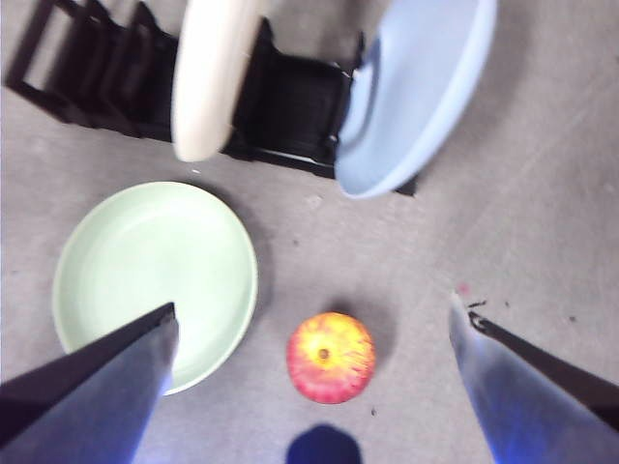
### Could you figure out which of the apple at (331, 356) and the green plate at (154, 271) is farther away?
The green plate

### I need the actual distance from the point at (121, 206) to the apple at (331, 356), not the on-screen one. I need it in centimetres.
Approx. 25.9 cm

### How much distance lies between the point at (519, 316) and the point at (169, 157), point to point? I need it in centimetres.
Approx. 37.2 cm

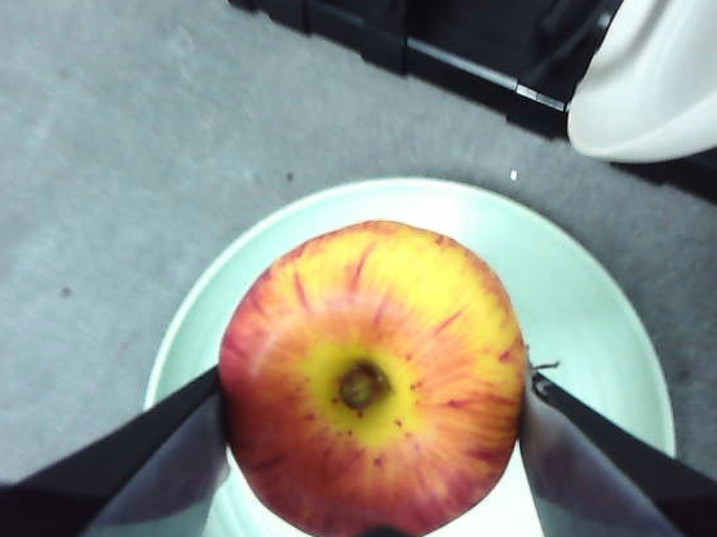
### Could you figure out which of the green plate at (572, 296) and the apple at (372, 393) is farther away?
The green plate

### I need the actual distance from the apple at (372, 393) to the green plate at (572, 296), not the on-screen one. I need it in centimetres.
Approx. 14.3 cm

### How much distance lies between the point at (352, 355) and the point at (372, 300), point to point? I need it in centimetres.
Approx. 1.2 cm

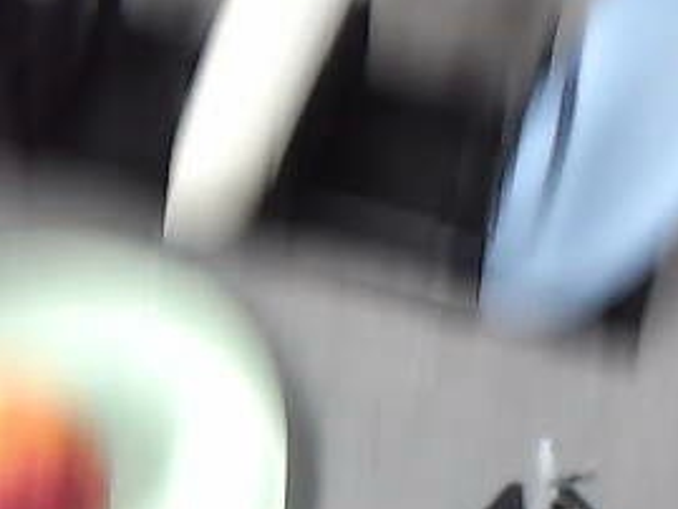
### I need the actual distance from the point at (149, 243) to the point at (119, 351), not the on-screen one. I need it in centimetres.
Approx. 6.6 cm

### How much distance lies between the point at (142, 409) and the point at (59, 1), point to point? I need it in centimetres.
Approx. 19.2 cm

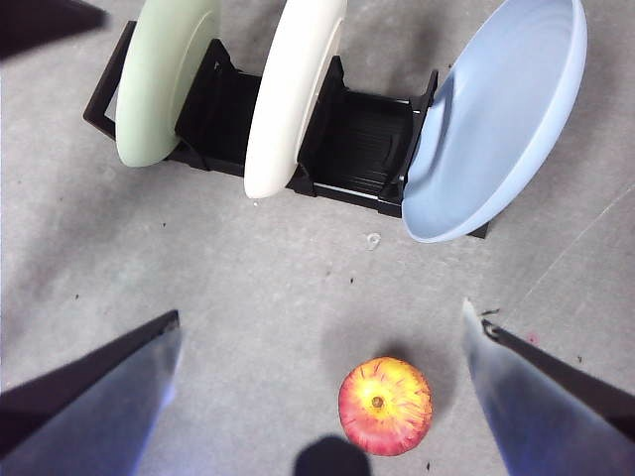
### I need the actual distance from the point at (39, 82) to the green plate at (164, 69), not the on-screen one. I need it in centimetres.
Approx. 35.1 cm

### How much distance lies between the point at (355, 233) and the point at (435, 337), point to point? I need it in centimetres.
Approx. 12.0 cm

